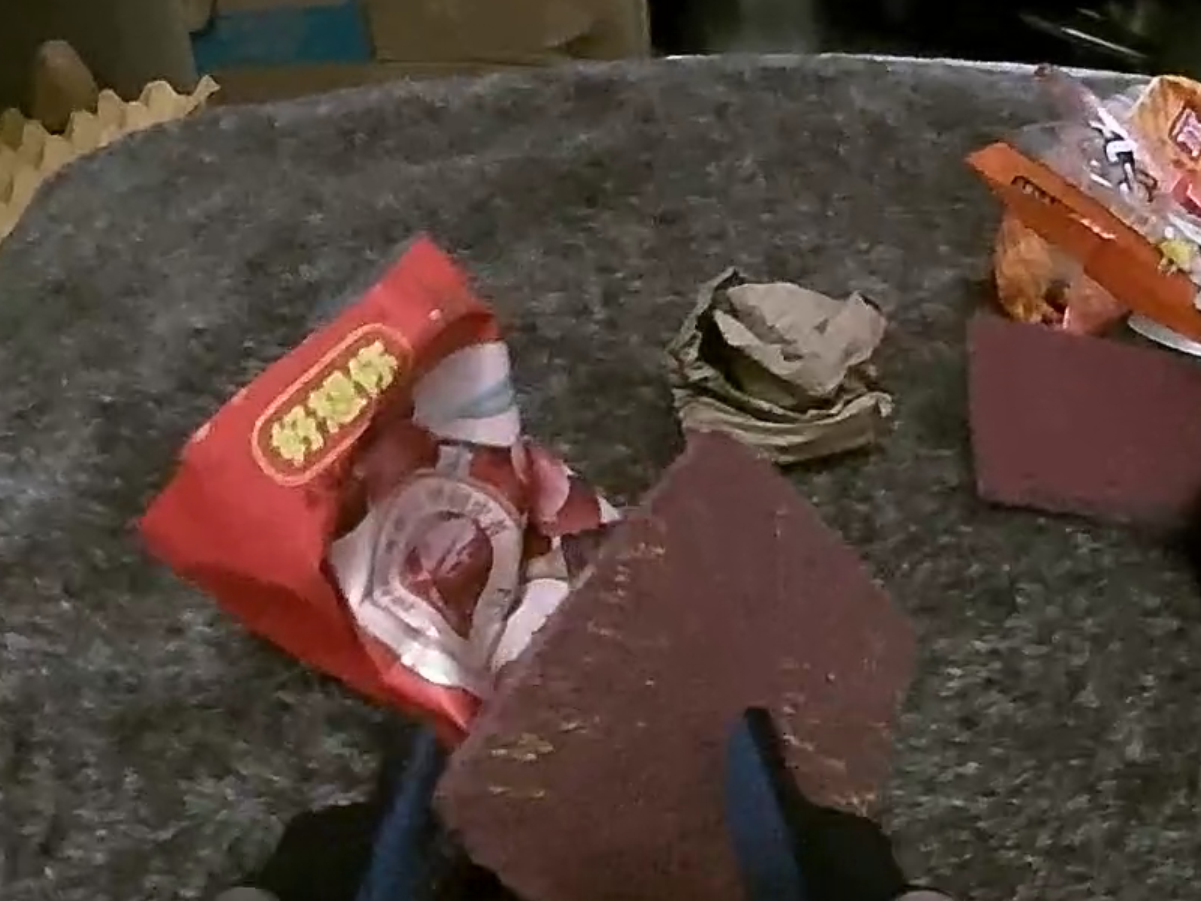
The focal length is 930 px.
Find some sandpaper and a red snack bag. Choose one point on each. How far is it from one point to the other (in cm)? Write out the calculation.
Sandpaper: pixel (716, 602), depth ≈ 13.4 cm
Red snack bag: pixel (367, 500), depth ≈ 12.8 cm
Offset in the image plane ≈ 5.2 cm
Depth offset = 13.4 - 12.8 = 0.6 cm
Straight-line distance = sqrt(offset in the image plane^2 + depth offset^2) = sqrt(5.2^2 + 0.6^2) = 5.2 cm
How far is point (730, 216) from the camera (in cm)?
29.6
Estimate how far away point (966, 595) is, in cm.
18.1
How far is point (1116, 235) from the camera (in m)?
0.203
